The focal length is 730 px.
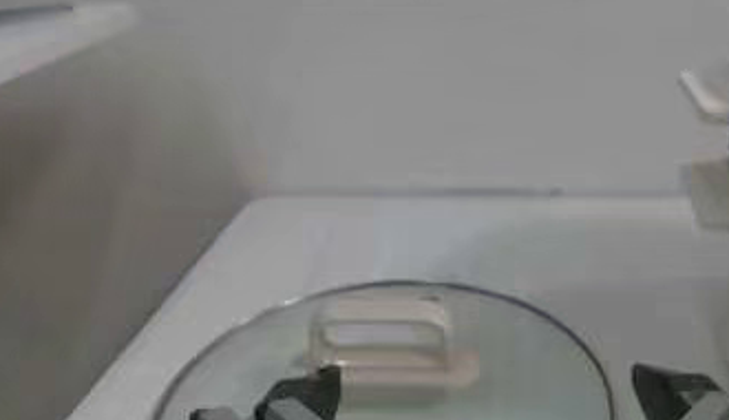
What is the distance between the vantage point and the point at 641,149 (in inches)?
27.41

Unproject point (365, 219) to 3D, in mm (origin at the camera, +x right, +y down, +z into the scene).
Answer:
(3, 10, 714)

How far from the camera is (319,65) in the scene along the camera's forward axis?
2.383ft

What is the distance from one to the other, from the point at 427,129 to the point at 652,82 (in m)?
0.224

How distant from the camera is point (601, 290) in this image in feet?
1.830

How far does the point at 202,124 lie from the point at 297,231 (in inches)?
6.50

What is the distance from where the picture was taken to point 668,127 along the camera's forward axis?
26.83 inches

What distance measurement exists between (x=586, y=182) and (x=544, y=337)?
0.266m

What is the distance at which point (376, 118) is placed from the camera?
738 millimetres

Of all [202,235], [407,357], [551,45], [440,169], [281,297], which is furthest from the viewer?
[202,235]

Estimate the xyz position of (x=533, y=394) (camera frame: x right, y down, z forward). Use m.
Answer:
(0.107, 0.116, 0.449)

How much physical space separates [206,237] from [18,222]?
21.8 cm

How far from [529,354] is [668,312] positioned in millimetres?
120

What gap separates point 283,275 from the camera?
63.0cm

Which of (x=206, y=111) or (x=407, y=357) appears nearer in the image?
(x=407, y=357)

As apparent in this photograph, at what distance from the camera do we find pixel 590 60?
0.670m

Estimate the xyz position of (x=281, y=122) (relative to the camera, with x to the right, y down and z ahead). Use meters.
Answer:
(-0.082, -0.089, 0.759)

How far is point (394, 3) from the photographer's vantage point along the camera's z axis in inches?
27.04

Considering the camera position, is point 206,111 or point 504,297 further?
point 206,111

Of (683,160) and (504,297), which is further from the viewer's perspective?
(683,160)

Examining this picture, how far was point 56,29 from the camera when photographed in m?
0.545

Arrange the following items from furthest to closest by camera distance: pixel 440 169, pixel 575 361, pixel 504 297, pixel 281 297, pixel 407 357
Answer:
1. pixel 440 169
2. pixel 281 297
3. pixel 504 297
4. pixel 575 361
5. pixel 407 357

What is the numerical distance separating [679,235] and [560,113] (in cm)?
16.5
